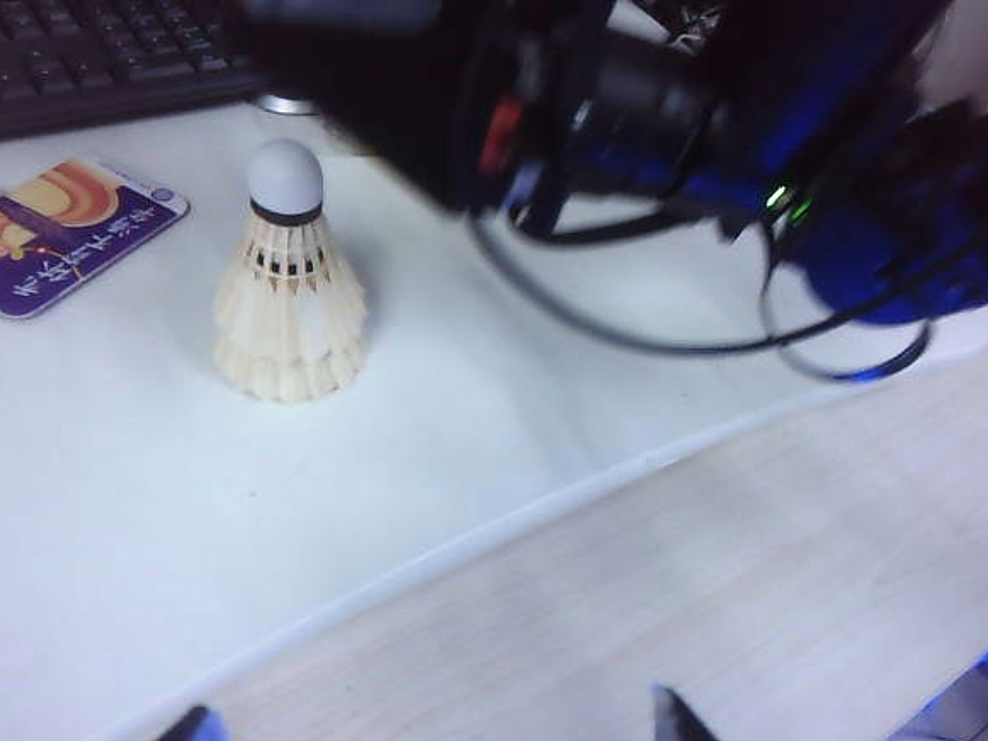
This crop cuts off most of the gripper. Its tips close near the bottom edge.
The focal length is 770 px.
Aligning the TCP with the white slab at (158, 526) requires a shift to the left.
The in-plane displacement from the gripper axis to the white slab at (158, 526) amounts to 127 millimeters to the left and 103 millimeters down.
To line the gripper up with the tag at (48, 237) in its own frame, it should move 212 millimeters to the left and 27 millimeters down.
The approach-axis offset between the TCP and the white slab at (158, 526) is 172 millimeters.
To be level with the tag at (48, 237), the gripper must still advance 294 millimeters.
